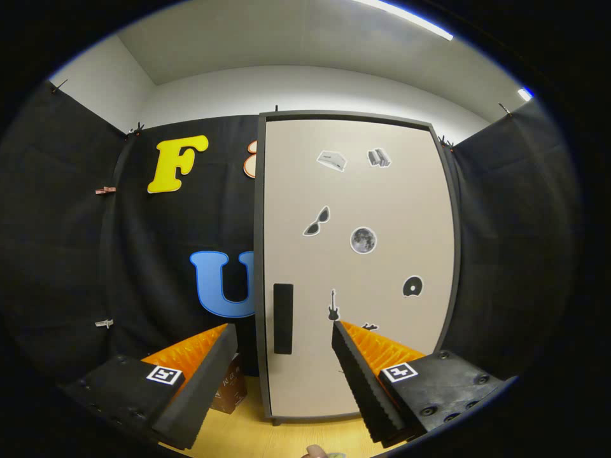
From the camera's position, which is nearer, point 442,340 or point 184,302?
point 442,340

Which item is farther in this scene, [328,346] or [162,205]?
[162,205]

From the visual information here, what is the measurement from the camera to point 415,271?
32.2cm

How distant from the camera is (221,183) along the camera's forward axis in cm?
80.5

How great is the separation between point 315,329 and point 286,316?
0.187ft

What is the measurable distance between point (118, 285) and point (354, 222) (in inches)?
42.23

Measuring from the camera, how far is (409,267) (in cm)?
32.4

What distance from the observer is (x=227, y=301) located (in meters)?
0.741

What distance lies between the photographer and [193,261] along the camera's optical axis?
0.749 m

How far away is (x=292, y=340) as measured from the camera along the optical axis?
310mm

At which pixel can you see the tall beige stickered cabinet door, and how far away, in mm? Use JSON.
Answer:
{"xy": [359, 267], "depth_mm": 326}

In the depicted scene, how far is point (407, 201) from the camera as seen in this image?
338mm

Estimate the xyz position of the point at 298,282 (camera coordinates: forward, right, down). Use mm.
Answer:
(325, -10, 99)

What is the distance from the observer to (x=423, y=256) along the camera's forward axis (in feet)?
1.066

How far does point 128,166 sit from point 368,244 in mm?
1165

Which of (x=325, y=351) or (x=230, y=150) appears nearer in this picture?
(x=325, y=351)

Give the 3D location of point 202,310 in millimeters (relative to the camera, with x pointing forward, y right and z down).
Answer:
(723, -420, 384)

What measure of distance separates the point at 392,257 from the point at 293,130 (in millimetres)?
320
